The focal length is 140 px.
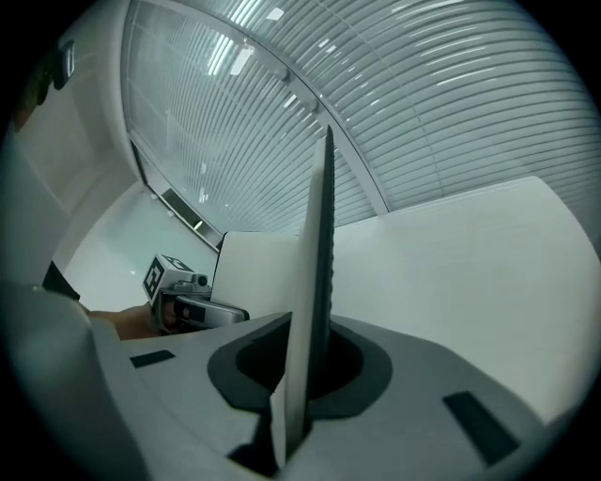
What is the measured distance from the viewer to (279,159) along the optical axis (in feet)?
1.420

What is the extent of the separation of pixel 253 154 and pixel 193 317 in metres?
0.520

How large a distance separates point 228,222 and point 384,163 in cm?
94.3

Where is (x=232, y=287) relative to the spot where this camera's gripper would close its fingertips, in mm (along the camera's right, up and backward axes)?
(-87, -14, -71)

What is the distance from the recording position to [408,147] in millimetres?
257

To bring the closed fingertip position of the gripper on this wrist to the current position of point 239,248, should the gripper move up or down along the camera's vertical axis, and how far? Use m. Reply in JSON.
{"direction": "up", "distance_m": 0.040}

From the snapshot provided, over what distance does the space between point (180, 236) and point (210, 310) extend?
2271mm

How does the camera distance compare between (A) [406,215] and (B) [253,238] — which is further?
(A) [406,215]

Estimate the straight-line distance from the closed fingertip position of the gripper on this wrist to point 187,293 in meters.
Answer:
0.181

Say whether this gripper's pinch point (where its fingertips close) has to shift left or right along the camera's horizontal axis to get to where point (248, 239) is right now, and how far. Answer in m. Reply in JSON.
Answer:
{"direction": "left", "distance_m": 0.070}

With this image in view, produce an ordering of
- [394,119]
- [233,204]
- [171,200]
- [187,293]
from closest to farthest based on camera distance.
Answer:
[187,293]
[394,119]
[233,204]
[171,200]

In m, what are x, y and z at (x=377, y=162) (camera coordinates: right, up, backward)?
(0.196, 0.198, -0.312)

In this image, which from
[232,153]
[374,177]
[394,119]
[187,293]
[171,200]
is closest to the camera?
[187,293]

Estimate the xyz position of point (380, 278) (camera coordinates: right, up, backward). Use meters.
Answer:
(0.157, -0.078, -0.253)

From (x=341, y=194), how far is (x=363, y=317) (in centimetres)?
34.5

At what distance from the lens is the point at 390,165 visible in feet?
0.997

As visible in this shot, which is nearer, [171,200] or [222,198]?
[222,198]

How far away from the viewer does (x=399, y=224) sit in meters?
0.303

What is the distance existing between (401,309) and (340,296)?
129mm

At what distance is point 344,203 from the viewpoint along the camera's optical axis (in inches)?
17.47

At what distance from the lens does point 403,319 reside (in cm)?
17.6

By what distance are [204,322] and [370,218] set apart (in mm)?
442

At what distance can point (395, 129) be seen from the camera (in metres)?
0.243

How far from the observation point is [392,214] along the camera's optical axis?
34.3cm

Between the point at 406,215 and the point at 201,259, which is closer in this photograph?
the point at 406,215

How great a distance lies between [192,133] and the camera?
485 mm

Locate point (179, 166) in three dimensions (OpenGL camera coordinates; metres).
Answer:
(-0.823, 0.491, -0.723)
